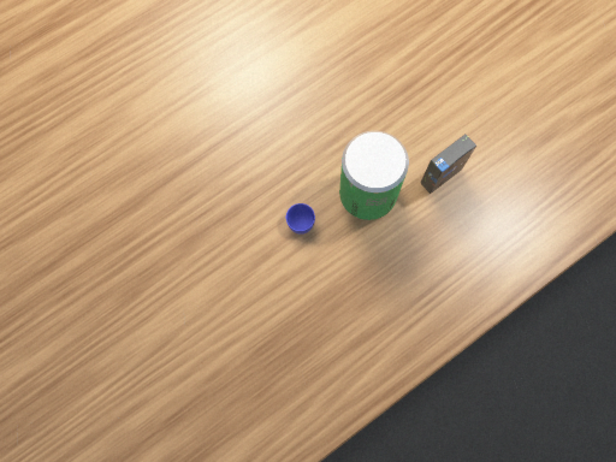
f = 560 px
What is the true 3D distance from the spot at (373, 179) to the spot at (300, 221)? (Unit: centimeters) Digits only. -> 13.7
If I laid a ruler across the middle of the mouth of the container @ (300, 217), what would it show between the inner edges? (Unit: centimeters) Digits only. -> 3.4
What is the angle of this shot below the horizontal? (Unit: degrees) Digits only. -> 74
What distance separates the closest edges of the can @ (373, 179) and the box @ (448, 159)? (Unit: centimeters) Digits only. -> 3.1
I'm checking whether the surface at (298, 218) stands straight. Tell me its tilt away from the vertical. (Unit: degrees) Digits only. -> 89
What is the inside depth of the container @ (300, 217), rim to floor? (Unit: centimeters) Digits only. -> 1.7
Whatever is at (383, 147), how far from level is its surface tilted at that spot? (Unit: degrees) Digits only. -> 0
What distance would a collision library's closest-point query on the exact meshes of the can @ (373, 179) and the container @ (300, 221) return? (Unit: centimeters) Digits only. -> 3.9
